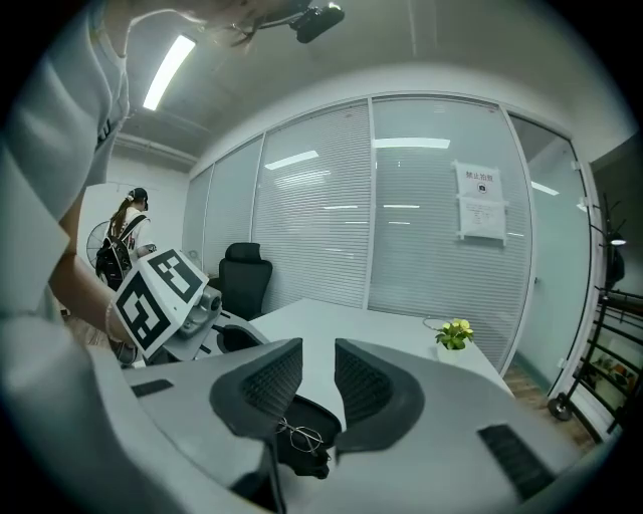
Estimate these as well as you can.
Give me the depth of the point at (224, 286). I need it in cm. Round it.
The point at (224, 286) sits about 114 cm away.

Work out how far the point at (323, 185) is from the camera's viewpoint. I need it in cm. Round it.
Approximately 101 cm.

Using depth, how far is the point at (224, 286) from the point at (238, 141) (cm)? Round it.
~175 cm

